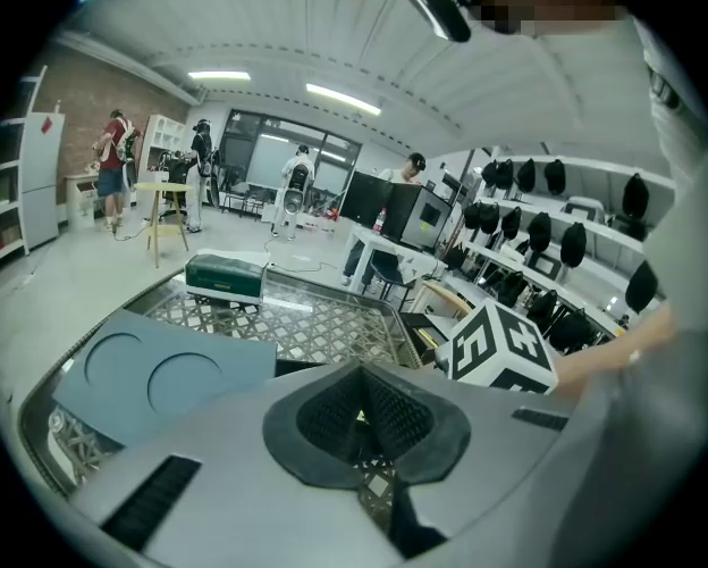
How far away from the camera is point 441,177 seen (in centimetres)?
408.3

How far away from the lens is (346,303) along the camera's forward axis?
0.498m

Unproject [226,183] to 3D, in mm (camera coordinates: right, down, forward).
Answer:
(-3262, -2541, 3373)

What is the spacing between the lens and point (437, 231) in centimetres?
135.1

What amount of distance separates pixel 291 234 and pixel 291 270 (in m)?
1.301

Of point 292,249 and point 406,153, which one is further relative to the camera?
point 406,153

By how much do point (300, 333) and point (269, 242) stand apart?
2.610 metres

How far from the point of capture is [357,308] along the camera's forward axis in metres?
0.500

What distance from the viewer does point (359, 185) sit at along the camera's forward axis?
4.697ft

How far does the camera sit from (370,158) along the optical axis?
3648 mm

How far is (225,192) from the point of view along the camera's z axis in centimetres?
326.0

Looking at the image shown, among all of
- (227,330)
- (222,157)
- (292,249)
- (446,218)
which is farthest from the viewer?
(222,157)

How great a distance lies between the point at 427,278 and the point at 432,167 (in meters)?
4.312

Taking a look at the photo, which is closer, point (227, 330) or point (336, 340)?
point (227, 330)

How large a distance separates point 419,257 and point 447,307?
1398mm

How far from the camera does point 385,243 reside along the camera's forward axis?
1.202 meters

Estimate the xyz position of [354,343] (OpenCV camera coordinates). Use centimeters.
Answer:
(0.1, 13.2, 36.7)

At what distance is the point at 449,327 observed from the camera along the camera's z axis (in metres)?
1.638

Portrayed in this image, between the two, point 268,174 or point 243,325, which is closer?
point 243,325

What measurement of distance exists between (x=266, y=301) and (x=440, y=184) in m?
5.596

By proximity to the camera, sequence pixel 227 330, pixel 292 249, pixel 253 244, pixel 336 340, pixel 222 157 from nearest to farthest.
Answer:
pixel 227 330 → pixel 336 340 → pixel 253 244 → pixel 292 249 → pixel 222 157

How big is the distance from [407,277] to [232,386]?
1.343m

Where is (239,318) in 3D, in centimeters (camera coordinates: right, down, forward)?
(-22.9, 7.1, 30.5)
